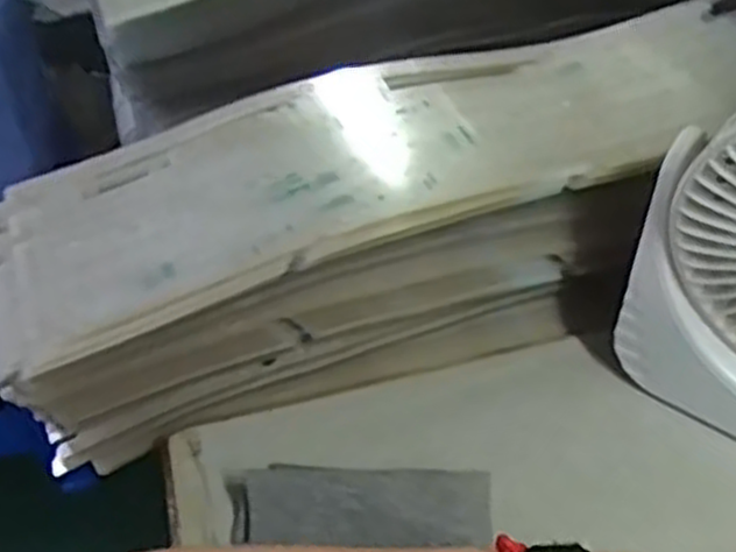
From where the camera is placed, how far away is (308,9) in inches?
22.35

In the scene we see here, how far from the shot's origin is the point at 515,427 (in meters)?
0.448

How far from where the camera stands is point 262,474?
42.8cm

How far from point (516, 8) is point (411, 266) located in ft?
0.806

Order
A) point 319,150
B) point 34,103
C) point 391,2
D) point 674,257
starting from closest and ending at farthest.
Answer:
point 674,257 < point 319,150 < point 391,2 < point 34,103

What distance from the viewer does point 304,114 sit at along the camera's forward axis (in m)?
0.478

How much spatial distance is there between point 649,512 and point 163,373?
0.810 feet

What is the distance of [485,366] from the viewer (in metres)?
0.490

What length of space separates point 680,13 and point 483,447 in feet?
0.992

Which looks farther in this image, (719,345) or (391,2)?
(391,2)

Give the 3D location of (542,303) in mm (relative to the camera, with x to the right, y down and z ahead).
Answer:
(101, 16, 512)

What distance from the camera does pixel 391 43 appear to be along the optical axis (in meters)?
0.599

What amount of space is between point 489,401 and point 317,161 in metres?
0.153

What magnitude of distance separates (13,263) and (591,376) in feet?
0.989

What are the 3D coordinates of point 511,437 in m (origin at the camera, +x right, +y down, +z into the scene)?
(0.072, 0.081, 0.442)

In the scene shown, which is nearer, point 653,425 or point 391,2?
point 653,425

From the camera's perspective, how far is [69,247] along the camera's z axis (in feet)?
1.435

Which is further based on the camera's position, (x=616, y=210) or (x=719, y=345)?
(x=616, y=210)

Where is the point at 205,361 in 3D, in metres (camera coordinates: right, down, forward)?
(-0.082, 0.044, 0.454)

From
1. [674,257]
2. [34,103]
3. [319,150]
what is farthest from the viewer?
[34,103]

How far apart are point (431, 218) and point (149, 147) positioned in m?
0.162

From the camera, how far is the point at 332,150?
454mm

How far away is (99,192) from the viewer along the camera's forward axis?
0.462 metres
